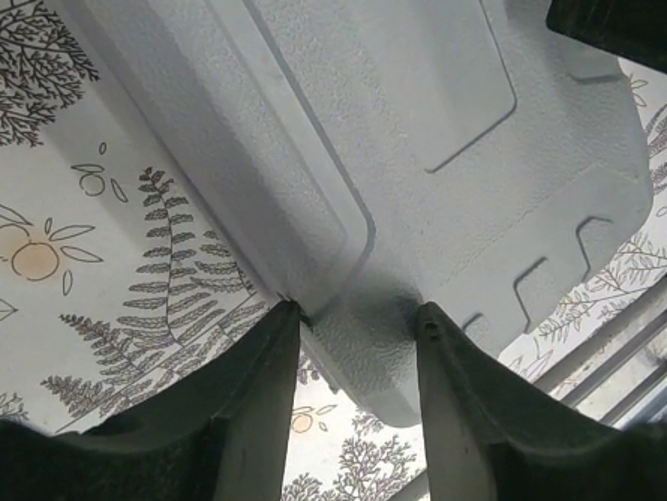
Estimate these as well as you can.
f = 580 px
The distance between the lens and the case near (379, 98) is 0.127 meters.
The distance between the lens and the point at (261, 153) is 0.120 meters.
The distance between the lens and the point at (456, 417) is 0.083 meters.
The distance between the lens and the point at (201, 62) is 0.110 meters.
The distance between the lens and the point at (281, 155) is 0.122 meters.
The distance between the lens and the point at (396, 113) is 0.130 meters.
